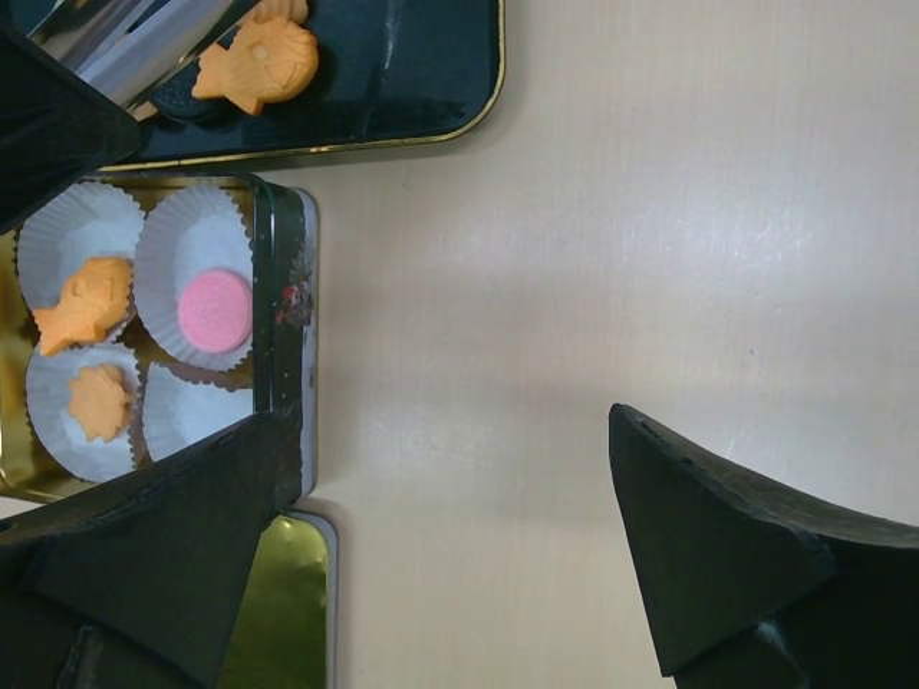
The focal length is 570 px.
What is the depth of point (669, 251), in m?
0.258
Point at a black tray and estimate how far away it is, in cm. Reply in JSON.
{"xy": [412, 68], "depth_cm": 27.3}
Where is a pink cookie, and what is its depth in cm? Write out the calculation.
Position in the image: (216, 302)
Opposite edges: (215, 269), (215, 353)
Apparent size = 353 − 269 = 84 px
Physical size ≈ 4.5 cm
Distance from the camera = focal length × physical size / apparent size = 570 × 4.5 / 84 = 30.5 cm
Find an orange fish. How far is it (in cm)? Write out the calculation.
Position in the image: (94, 302)
Opposite edges: (64, 286), (107, 330)
Apparent size = √((107 − 64)² + (330 − 286)²) = 62 px
Physical size ≈ 3.3 cm
Distance from the camera = focal length × physical size / apparent size = 570 × 3.3 / 62 = 30.3 cm
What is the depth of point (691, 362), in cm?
26.1
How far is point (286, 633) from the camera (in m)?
0.329
